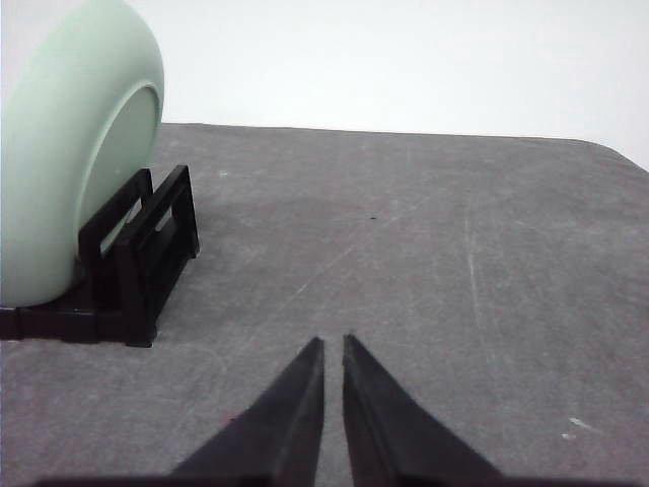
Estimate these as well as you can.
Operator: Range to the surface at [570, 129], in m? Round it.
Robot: 0.71 m
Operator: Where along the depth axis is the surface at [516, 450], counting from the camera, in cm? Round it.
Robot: 24 cm
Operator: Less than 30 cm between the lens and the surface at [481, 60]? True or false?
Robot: False
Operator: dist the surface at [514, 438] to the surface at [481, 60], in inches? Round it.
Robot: 22 in
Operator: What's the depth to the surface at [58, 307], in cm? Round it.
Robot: 29 cm
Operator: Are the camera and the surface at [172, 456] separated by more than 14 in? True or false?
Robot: False
